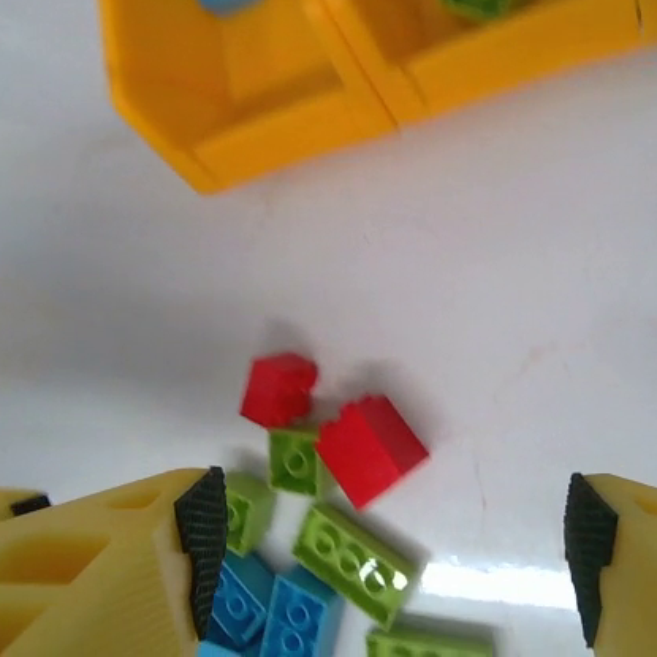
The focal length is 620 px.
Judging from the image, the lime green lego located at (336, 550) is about 6 centimeters long.
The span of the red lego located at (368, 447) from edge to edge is 4 centimeters.
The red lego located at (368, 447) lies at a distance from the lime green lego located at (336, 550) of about 7 centimeters.
